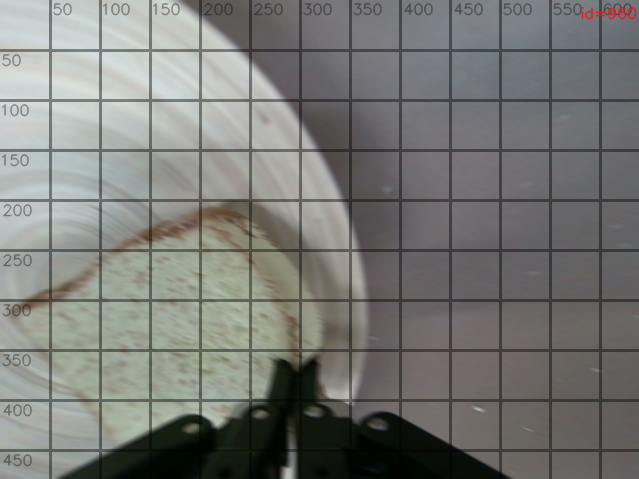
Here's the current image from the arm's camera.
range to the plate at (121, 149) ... 19.0 cm
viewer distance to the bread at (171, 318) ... 16.8 cm
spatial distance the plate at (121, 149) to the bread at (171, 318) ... 8.9 cm
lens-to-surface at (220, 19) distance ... 17.5 cm
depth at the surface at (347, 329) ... 20.1 cm
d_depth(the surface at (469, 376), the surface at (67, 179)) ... 4.0 cm
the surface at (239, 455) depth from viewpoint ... 9.1 cm
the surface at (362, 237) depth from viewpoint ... 20.9 cm
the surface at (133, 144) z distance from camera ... 18.7 cm
